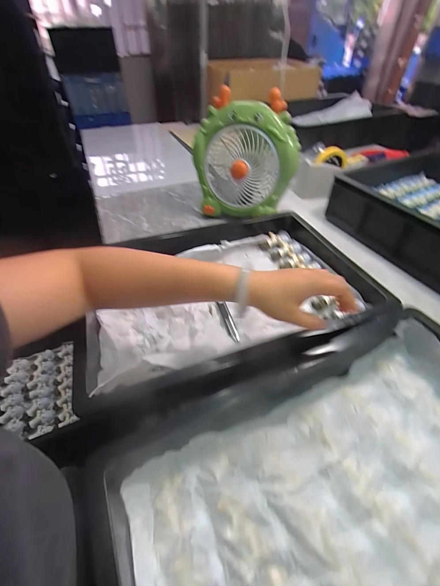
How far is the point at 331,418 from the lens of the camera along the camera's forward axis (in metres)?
0.33

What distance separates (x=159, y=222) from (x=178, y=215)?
5.8 centimetres

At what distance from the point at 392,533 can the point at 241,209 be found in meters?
0.63

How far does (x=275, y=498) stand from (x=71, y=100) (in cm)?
222.9

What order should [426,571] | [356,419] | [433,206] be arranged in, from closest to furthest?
[426,571]
[356,419]
[433,206]

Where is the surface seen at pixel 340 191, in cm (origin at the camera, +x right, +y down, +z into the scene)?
(29.0, -24.6, 64.8)

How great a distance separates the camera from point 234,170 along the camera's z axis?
649 mm

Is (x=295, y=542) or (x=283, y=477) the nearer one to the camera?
(x=295, y=542)

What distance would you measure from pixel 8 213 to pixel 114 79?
1.12 metres

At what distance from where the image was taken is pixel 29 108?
35.36 inches

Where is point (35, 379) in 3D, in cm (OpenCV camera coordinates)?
(-49.1, 23.0, 72.9)

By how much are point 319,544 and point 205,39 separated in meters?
1.51

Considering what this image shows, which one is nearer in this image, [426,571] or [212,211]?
[426,571]

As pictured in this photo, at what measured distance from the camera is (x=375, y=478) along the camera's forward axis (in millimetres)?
283

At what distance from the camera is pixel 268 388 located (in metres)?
0.31

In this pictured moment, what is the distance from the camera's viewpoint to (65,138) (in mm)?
955

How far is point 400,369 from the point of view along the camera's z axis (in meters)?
0.37

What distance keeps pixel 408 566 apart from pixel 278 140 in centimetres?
65.0

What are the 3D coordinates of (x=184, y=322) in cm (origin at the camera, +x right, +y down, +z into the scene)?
(-5.5, 4.6, 42.4)

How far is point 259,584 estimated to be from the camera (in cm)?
23.5

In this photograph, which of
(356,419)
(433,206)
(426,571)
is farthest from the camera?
(433,206)

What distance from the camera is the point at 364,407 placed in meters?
0.34

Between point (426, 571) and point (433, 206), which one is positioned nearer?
point (426, 571)
